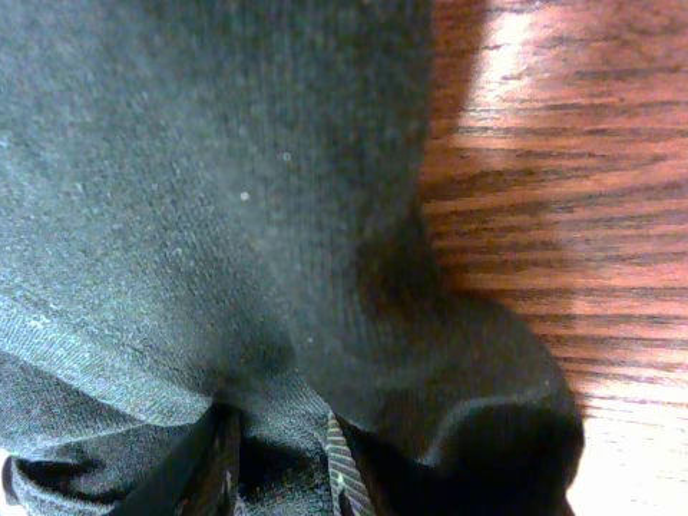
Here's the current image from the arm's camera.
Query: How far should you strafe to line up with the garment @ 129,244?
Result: Left 25 mm
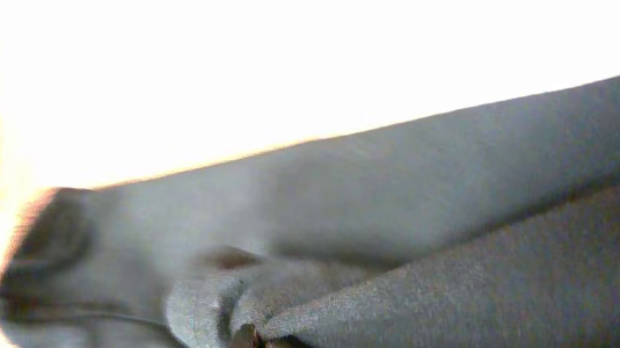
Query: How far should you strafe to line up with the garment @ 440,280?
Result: Right 60 mm
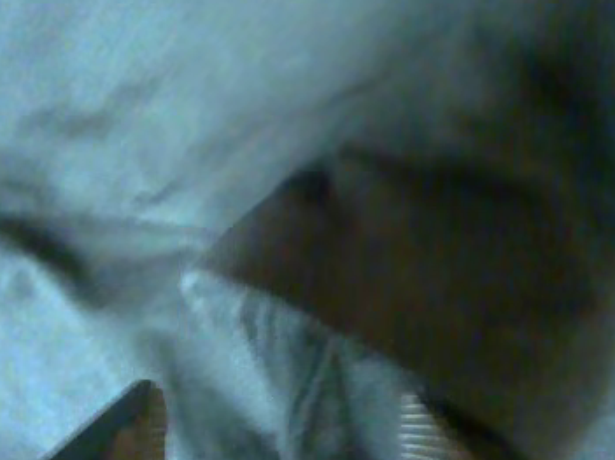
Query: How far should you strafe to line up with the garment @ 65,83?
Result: Left 68 mm
